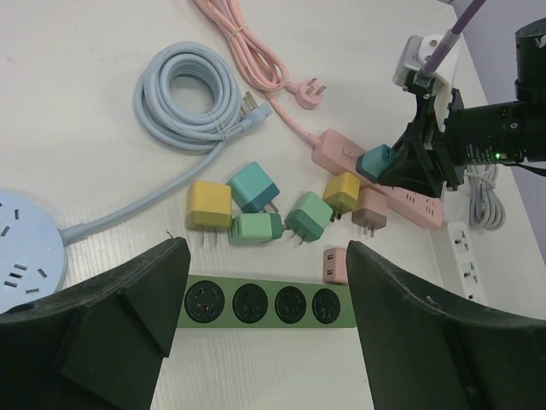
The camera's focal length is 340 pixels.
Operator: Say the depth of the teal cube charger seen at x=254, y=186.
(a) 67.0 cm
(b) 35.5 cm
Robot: (b)
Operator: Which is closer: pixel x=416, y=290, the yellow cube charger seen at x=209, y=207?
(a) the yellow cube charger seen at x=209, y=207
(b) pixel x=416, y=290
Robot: (b)
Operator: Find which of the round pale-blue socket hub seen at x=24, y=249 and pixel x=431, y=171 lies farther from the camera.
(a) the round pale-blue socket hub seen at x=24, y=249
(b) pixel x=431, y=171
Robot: (b)
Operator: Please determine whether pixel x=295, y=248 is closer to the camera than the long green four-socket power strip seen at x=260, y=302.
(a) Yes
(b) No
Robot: (b)
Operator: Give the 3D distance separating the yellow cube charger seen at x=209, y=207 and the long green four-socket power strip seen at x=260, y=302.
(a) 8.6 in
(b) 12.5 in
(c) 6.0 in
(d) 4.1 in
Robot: (d)
